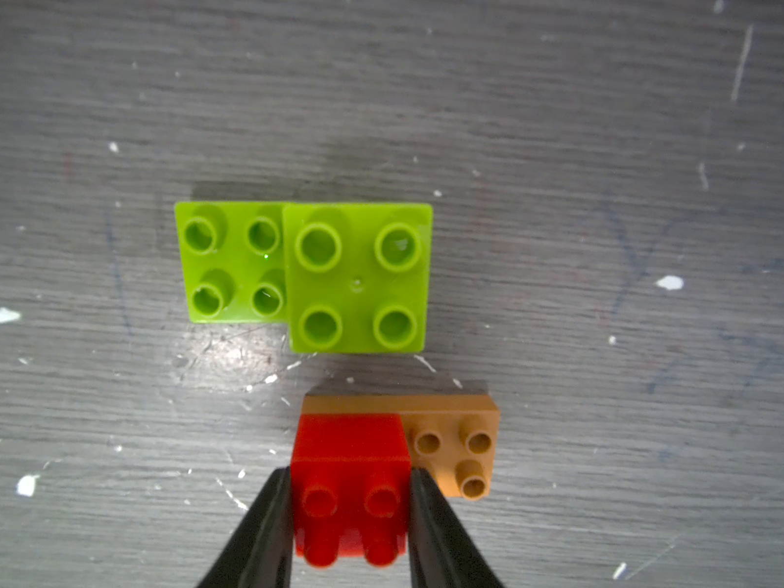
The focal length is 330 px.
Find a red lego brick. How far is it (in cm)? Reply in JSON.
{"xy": [349, 454], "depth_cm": 8.4}
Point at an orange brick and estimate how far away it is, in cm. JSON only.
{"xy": [450, 423], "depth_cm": 10.0}
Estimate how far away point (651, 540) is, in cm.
12.5
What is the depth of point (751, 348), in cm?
10.3
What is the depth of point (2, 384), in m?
0.11
